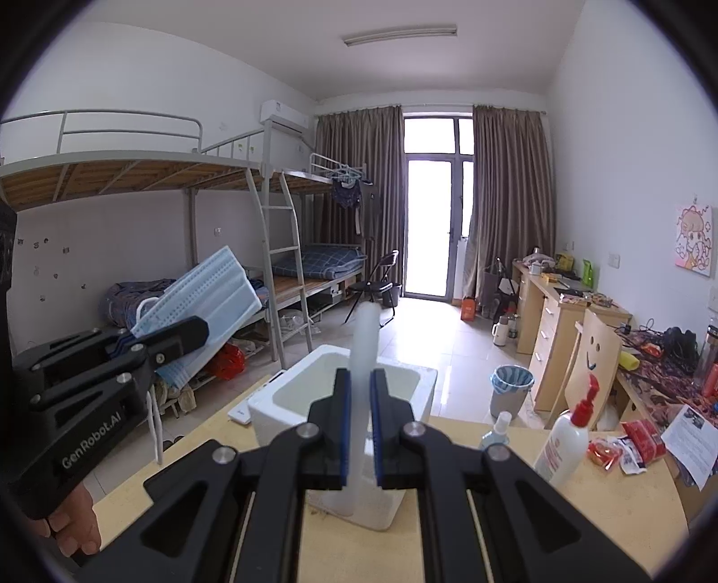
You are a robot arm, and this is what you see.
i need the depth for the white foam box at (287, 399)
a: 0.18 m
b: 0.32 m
b
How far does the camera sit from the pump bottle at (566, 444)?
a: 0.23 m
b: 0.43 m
a
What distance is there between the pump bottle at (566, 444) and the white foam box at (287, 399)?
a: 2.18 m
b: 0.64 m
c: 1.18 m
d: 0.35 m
d
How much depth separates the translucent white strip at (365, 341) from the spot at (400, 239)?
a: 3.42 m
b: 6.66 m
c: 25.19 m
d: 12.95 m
a
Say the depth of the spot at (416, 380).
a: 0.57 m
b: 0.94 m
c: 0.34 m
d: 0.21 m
c
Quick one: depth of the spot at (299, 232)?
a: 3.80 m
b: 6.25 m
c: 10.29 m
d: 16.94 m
a
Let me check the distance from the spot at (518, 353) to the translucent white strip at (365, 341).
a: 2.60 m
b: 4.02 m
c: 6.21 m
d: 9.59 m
a
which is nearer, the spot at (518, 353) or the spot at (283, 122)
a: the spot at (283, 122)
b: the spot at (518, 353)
b
